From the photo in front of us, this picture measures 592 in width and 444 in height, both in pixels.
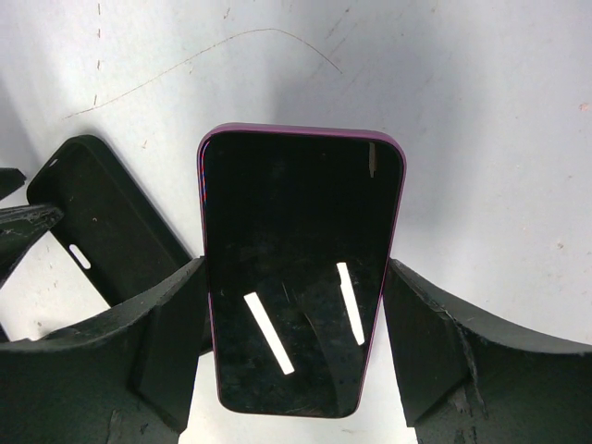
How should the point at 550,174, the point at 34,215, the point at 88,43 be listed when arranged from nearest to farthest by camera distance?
the point at 550,174 → the point at 88,43 → the point at 34,215

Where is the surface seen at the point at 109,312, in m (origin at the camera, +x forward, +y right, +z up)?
(0.092, -0.049, -0.023)

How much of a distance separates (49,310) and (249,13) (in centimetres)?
27.7

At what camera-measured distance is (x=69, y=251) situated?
0.250 m

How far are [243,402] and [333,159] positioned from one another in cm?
12.9

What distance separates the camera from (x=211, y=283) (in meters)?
0.146

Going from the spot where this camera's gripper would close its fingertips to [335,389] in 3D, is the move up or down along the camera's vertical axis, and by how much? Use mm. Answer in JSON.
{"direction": "down", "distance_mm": 61}

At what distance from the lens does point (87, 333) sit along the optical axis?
7.5 centimetres

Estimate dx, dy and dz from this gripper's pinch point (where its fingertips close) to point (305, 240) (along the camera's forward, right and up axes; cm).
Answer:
(-1.4, 0.3, 1.1)

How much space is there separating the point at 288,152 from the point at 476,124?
79mm

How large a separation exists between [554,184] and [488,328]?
9.7 centimetres

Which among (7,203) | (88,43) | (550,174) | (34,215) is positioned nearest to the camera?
(550,174)

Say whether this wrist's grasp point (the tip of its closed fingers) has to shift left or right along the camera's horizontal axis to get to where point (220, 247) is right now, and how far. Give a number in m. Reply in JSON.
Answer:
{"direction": "left", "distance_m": 0.029}

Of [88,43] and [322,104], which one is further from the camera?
[88,43]

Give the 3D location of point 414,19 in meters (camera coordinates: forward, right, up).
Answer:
(0.137, 0.044, 0.078)

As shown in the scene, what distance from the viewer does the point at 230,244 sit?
138 mm

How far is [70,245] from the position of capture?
24.7 centimetres

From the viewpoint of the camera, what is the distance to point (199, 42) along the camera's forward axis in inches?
6.62

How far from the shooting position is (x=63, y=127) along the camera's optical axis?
21.4 centimetres

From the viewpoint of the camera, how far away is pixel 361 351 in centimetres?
15.9

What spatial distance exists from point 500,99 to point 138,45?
16.8 centimetres

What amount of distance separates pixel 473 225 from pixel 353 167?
0.071 m

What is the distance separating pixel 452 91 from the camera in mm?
142

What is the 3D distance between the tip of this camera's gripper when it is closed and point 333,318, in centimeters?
2.7

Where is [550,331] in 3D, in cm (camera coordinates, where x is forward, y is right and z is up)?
(16.3, 11.4, -4.9)

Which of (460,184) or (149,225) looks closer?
(460,184)

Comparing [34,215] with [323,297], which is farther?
[34,215]
